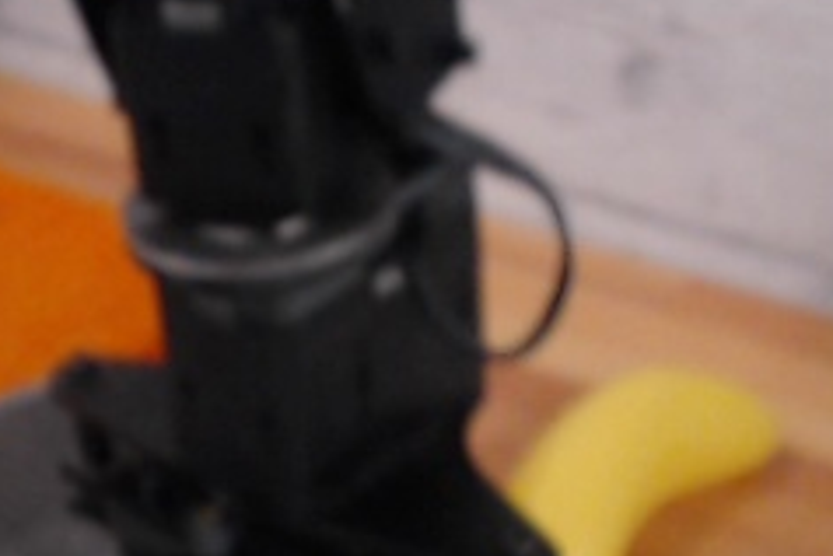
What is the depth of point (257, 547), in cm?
34.5
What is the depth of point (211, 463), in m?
0.330
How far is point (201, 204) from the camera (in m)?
0.301
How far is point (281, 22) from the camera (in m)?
0.280
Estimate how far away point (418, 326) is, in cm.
32.7
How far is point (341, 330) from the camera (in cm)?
31.3
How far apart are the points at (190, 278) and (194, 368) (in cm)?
2.6
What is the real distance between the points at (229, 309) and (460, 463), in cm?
4.6
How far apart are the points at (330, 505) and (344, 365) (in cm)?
2.1
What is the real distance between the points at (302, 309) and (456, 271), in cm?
3.5
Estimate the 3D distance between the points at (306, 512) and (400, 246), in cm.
4.2
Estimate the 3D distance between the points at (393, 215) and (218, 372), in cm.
3.5
